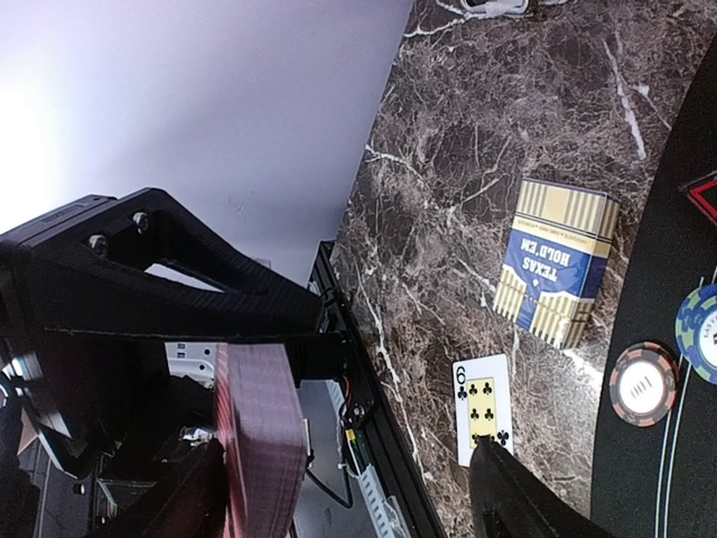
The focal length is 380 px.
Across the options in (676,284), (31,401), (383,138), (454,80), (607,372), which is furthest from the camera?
(383,138)

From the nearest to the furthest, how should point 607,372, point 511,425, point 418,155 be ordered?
1. point 607,372
2. point 511,425
3. point 418,155

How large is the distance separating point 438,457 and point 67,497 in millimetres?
5299

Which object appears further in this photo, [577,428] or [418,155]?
[418,155]

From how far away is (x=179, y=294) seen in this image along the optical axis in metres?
0.086

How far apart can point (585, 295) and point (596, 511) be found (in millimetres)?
128

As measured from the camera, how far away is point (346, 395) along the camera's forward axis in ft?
1.535

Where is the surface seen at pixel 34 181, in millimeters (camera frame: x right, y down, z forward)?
(-463, -131, 425)

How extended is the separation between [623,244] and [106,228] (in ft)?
0.767

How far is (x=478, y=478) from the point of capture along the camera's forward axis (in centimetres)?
8.8

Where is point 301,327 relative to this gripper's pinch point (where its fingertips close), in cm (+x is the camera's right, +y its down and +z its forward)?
(-1.2, -3.7, 0.2)

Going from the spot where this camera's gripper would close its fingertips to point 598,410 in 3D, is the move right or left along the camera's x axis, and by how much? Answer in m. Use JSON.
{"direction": "right", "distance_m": 0.140}

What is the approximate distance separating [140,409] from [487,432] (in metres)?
0.234

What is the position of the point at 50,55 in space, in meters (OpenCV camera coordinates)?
(-0.388, -0.280, 0.342)

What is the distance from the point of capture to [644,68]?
152 mm

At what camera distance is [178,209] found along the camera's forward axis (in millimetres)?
120

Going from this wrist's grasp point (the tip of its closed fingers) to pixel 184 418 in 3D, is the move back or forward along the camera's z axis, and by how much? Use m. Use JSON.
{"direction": "forward", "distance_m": 0.050}

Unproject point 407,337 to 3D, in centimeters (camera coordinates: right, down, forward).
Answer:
(5.9, 6.8, 37.8)

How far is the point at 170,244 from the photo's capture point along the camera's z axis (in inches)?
4.64

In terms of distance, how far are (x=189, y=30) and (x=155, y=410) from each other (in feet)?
1.505

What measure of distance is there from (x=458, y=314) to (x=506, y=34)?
0.788ft

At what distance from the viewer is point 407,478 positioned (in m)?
0.347

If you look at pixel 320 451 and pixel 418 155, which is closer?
pixel 418 155

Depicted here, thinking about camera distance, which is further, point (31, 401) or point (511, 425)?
point (511, 425)

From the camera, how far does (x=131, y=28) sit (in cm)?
36.7

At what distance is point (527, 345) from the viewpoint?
236 millimetres

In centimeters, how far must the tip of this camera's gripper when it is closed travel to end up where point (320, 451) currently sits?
53.0
